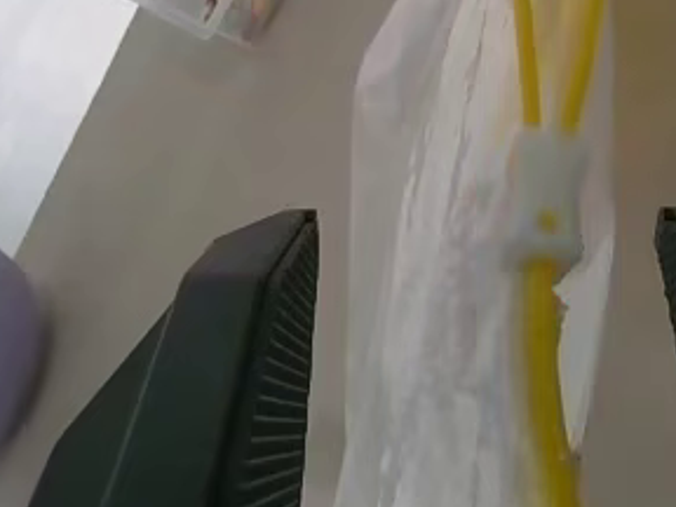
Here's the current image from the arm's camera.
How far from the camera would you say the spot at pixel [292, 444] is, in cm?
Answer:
~8.1cm
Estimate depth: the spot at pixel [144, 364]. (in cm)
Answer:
~7.4cm
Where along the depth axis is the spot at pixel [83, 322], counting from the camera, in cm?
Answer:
~48.3cm
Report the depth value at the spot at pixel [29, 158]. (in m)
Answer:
~0.818m
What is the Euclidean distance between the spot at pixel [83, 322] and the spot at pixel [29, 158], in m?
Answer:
~0.381m
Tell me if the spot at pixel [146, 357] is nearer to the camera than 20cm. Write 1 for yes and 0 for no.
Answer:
1
